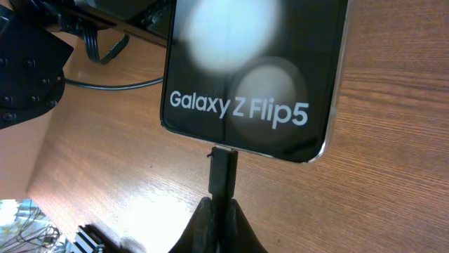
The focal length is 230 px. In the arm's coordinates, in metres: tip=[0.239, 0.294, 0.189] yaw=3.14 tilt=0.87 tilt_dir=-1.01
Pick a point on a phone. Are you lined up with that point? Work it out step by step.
Phone: pixel (255, 60)
Spot straight below the gripper: (316, 197)
Gap right in the picture ≈ 0.025 m (measured parallel to the ground, though from here the point appears left of the landing spot)
Gap up in the picture ≈ 0.052 m
Picture right, in the arm's axes = (cos(yaw), sin(yaw)) = (cos(3.14), sin(3.14)) = (-1.000, 0.002)
Picture up, in the arm's axes = (-sin(yaw), cos(yaw)) = (-0.002, -1.000)
Move = gap right * picture right + gap up * picture up = 0.025 * (-1.000, 0.002) + 0.052 * (-0.002, -1.000) = (-0.025, -0.052) m
Goal = tip + move = (0.239, 0.294) + (-0.025, -0.052) = (0.214, 0.242) m
Length of the move = sqrt((-0.025)^2 + (-0.052)^2) = 0.058 m
Lined up (within 0.02 m)? 0.058 >= 0.02, so no
